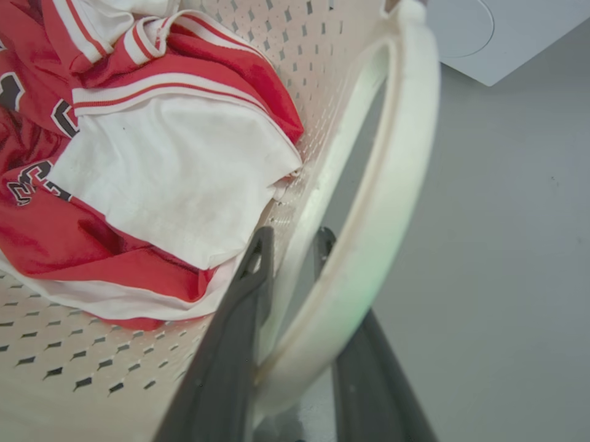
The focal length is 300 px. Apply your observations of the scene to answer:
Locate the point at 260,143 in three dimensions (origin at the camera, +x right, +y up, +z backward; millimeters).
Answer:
(-27, 60, -231)

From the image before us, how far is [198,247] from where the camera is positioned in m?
0.225

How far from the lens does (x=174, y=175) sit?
223mm

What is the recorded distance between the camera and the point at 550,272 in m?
0.306

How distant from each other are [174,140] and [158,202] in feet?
0.160

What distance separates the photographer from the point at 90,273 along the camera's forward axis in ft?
0.653

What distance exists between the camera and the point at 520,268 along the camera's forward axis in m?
0.304

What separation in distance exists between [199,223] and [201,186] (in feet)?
0.091

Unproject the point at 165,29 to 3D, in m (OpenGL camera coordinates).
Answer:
(-0.100, 0.148, -0.226)

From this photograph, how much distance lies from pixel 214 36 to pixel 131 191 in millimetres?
139

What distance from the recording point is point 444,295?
29.4 centimetres

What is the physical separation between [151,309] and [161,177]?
94mm

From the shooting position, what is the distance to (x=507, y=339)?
0.298 metres

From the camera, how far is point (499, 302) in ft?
0.984

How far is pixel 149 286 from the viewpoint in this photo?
207 millimetres

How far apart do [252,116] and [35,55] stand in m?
0.177

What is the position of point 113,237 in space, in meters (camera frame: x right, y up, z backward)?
(-0.137, -0.012, -0.222)

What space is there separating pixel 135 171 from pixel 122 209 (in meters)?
0.029
